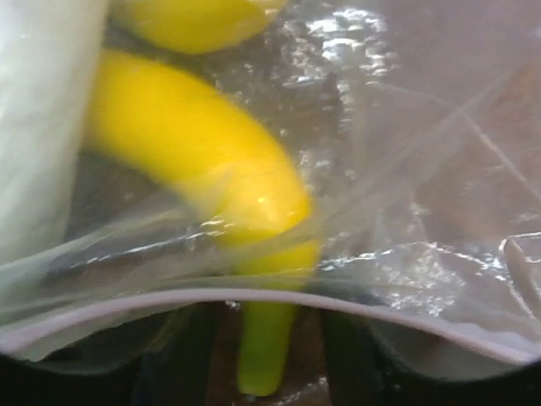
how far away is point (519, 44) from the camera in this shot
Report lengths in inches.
6.7 inches

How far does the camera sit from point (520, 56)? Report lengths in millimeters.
170 millimeters

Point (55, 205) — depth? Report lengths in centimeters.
13.0 centimeters

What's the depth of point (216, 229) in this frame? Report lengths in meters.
0.127 meters

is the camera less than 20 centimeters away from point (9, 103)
yep

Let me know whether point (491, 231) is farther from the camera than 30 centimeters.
nope

